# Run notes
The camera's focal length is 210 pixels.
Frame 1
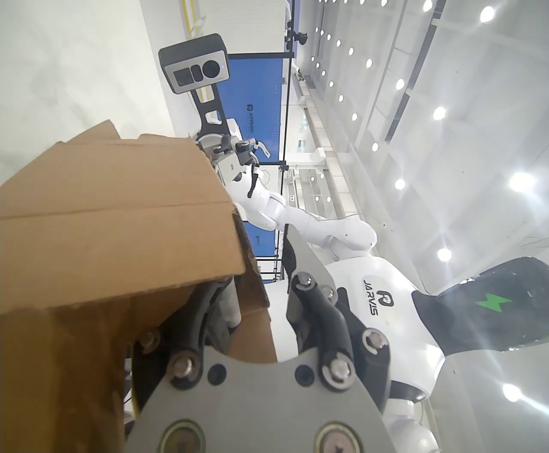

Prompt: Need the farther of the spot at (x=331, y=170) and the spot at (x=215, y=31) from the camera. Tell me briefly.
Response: the spot at (x=331, y=170)

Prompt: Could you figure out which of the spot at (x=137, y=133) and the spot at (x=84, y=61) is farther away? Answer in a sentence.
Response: The spot at (x=137, y=133) is further.

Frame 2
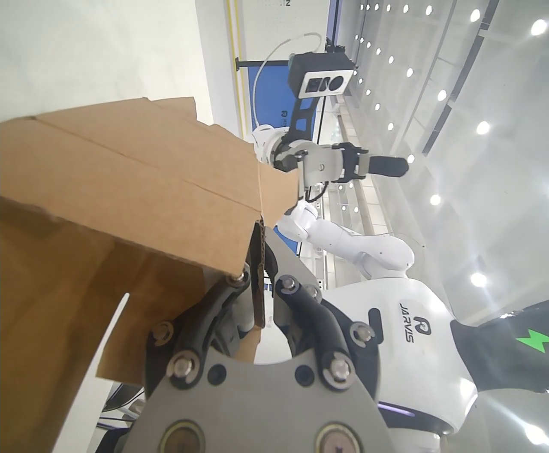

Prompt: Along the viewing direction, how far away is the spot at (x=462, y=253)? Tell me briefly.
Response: Close to 380.2 cm.

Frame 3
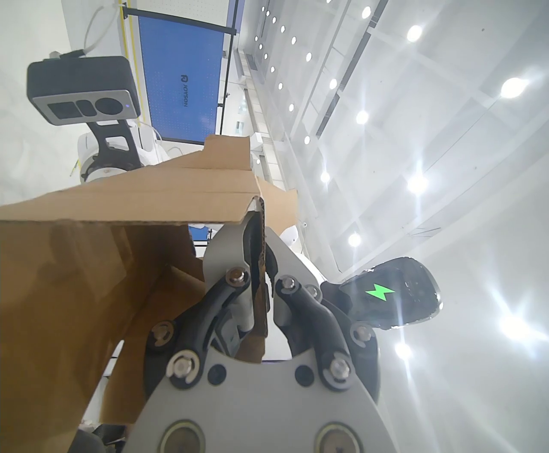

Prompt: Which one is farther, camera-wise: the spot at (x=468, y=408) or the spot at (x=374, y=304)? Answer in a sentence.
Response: The spot at (x=468, y=408) is the farther one.

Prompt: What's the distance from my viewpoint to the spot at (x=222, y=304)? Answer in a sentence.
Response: It's roughly 8.2 cm from the lens.

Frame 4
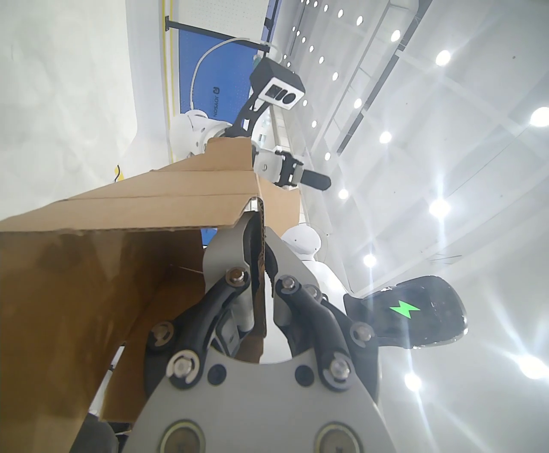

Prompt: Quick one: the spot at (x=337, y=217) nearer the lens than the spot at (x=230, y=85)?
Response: No

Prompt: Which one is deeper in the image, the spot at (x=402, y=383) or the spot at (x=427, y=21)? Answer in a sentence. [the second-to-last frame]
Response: The more distant is the spot at (x=402, y=383).

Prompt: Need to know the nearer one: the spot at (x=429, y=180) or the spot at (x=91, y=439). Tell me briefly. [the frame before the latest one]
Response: The spot at (x=91, y=439), by the look of it.

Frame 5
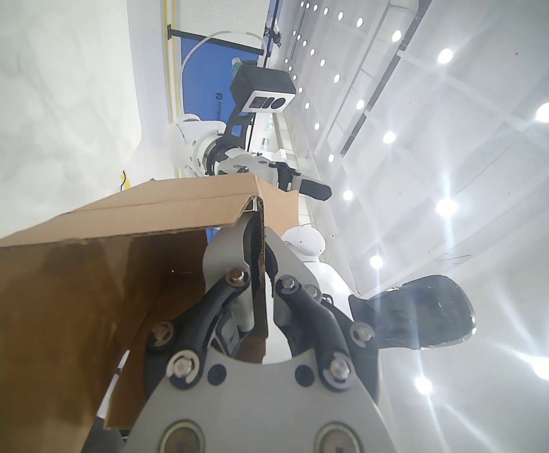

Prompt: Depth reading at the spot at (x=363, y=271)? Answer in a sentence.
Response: Its depth is about 487.1 cm.

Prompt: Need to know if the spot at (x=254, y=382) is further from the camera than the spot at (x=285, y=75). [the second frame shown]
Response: No

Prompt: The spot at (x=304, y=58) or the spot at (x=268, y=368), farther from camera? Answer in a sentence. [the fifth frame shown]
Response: The spot at (x=304, y=58) is farther.

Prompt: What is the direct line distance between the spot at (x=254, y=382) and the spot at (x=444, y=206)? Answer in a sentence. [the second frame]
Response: That's roughly 570.1 cm.

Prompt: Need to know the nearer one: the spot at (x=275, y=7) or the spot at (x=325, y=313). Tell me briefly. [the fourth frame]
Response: Going with the spot at (x=325, y=313).

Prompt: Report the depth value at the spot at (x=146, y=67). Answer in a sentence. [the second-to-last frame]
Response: The spot at (x=146, y=67) sits about 189.7 cm away.

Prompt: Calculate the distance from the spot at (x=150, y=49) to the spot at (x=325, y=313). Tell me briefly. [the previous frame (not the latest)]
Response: Roughly 280.1 cm.

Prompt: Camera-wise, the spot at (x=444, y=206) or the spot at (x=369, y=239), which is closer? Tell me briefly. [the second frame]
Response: The spot at (x=369, y=239), I think.

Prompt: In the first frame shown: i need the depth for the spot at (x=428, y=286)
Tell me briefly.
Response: 411.4 cm from the camera.

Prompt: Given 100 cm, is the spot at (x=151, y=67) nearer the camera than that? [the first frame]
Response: Yes

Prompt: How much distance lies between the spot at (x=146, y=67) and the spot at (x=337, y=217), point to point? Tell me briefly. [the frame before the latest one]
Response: Estimated: 500.5 cm.

